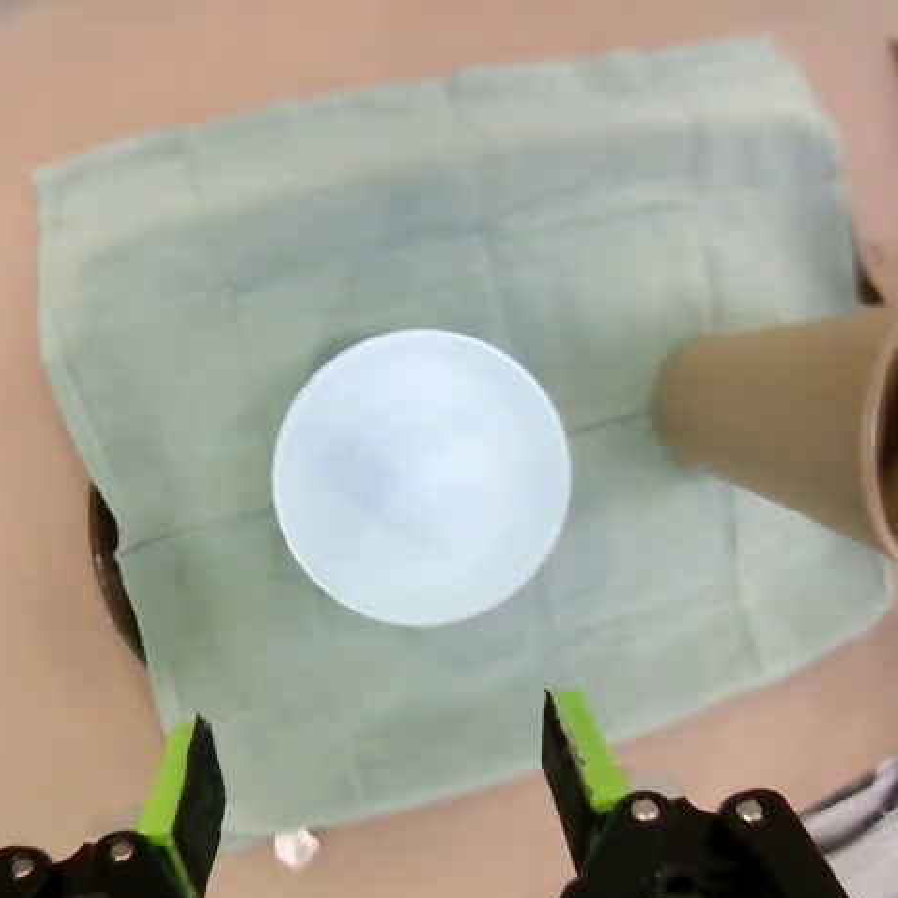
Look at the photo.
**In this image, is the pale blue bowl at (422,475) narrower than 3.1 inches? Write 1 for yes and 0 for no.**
0

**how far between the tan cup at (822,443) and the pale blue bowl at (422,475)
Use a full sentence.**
The vector from the tan cup at (822,443) to the pale blue bowl at (422,475) has a length of 6.1 inches.

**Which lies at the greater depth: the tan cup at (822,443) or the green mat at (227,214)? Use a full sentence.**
Comparing the green mat at (227,214) and the tan cup at (822,443), the more distant object is the green mat.

